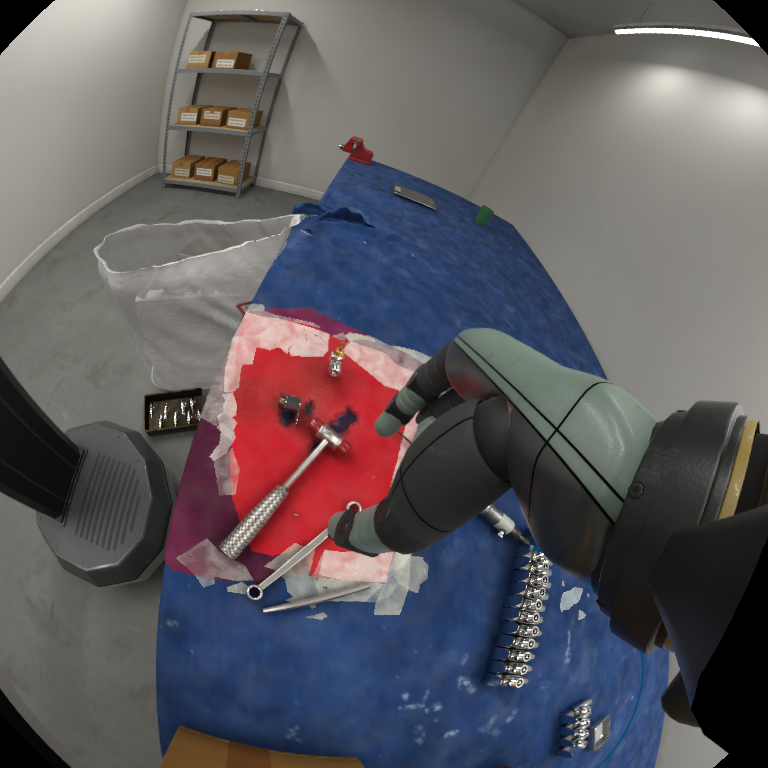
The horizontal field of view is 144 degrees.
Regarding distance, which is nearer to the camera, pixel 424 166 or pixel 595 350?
pixel 595 350

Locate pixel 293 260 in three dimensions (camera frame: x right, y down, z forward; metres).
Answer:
(-0.209, -0.286, 0.645)

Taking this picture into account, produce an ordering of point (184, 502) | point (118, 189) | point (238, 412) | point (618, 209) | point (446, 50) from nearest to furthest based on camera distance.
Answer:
point (184, 502) → point (238, 412) → point (618, 209) → point (446, 50) → point (118, 189)

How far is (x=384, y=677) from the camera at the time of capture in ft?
0.85

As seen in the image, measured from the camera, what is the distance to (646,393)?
823mm

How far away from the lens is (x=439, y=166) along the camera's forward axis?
242.2 centimetres

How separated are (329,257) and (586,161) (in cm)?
171.8

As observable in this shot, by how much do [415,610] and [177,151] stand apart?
395.4 cm

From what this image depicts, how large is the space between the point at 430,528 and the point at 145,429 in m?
1.30

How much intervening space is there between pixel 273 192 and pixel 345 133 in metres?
0.94

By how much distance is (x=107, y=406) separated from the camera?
956 millimetres

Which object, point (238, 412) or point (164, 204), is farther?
point (164, 204)

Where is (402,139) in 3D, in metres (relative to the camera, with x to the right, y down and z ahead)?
(0.173, -2.291, 2.213)

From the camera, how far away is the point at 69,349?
3.169 feet

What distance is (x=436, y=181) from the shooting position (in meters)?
2.56

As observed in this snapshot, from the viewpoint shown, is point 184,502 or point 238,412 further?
point 238,412

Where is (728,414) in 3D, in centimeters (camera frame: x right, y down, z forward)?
(7.0, 0.6, 3.3)

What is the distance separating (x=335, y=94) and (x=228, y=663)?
10.964 feet

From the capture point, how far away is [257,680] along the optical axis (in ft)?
0.69

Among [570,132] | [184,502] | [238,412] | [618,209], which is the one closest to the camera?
[184,502]

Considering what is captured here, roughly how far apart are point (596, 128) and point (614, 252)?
0.97m

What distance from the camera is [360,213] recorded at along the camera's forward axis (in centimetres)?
93.0

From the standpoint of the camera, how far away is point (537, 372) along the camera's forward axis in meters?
0.09
